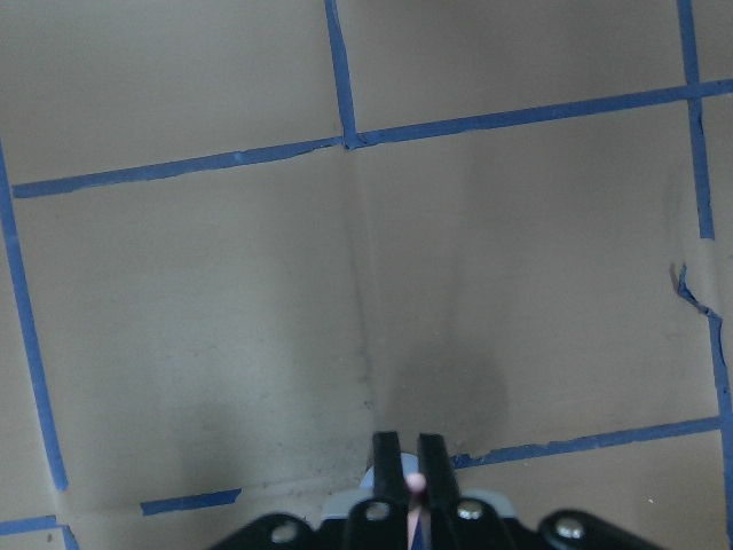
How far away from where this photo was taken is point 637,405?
1.256 feet

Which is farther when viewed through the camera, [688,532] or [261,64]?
[688,532]

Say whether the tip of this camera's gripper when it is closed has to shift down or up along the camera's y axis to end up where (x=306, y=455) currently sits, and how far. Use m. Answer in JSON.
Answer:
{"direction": "down", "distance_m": 0.073}

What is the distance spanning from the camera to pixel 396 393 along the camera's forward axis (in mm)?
381

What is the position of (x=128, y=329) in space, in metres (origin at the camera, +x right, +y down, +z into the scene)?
(-0.174, 0.041, 0.376)

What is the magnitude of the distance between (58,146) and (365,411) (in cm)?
28.4

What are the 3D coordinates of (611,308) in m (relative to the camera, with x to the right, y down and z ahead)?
(0.170, 0.027, 0.378)

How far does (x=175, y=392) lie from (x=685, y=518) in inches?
15.15

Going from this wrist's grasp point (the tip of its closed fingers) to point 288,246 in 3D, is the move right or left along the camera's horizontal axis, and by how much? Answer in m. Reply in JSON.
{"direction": "left", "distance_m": 0.071}

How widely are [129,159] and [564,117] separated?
30.3 cm

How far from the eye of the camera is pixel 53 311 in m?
0.374

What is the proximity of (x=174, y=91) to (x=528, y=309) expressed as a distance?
29.1 centimetres

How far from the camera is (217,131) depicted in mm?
367

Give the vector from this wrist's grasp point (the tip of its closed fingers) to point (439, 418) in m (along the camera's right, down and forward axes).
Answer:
(0.037, 0.046, 0.222)

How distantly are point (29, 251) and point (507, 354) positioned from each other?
1.137 feet

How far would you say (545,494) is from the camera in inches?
15.22

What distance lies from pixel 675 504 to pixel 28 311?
48.9 cm

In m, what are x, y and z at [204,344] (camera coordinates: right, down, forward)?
(-0.120, 0.052, 0.377)

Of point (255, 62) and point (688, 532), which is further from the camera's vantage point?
point (688, 532)

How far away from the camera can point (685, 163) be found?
37.1cm

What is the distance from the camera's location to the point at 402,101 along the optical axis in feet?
1.203

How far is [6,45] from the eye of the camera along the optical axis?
0.361 m

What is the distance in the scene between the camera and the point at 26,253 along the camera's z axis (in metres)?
0.371

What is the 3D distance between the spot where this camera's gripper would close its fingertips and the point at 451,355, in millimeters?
224
